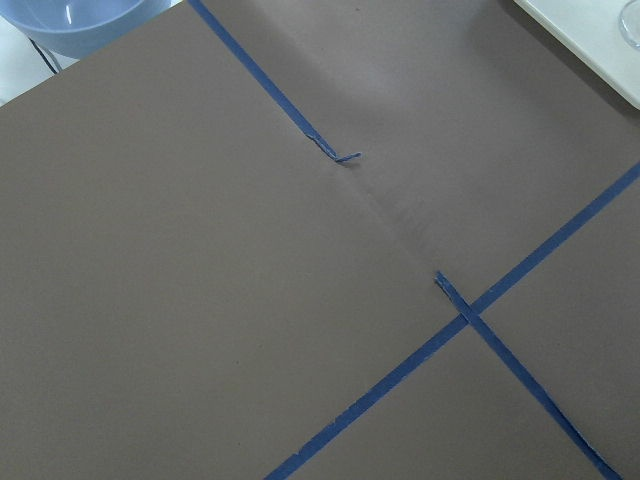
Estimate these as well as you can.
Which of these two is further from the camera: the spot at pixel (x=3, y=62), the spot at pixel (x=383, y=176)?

the spot at pixel (x=3, y=62)

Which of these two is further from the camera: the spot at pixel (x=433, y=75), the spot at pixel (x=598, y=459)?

the spot at pixel (x=433, y=75)

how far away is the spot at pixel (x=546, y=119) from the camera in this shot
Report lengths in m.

0.419 m

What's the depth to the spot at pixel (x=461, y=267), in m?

0.378 m

